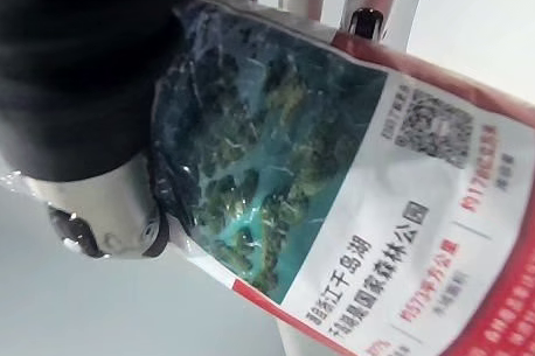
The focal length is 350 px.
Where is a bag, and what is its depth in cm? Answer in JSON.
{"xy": [419, 218], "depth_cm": 6.7}
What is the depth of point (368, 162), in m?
0.068
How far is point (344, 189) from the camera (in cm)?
6.9
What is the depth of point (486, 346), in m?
0.068
